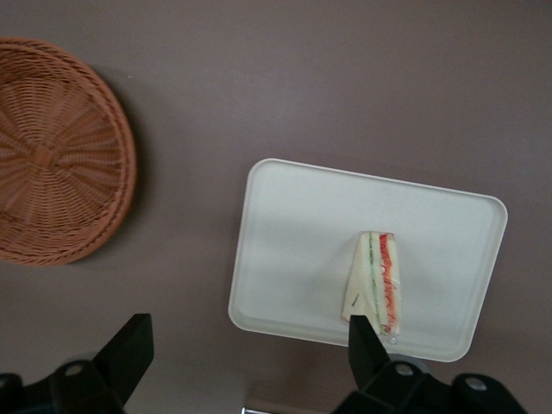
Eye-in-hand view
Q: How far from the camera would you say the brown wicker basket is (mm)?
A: 469
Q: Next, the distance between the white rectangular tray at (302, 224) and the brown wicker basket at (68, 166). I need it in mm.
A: 343
